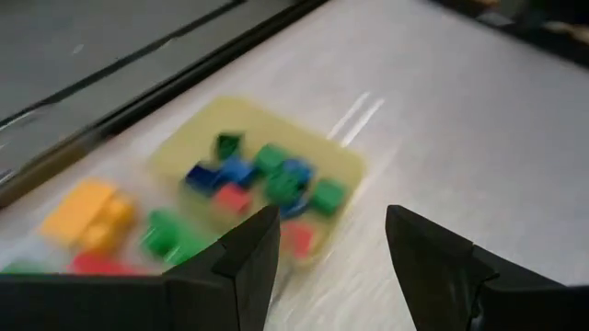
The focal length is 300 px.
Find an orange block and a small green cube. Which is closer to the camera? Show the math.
Orange block: pixel (90, 221), depth ≈ 27.9 cm
Small green cube: pixel (328, 194), depth ≈ 31.6 cm
Comparison: 27.9 < 31.6
Answer: orange block
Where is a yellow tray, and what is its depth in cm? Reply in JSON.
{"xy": [232, 115], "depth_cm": 40.2}
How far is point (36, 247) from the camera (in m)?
0.289
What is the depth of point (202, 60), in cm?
44.4
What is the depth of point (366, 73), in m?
0.493
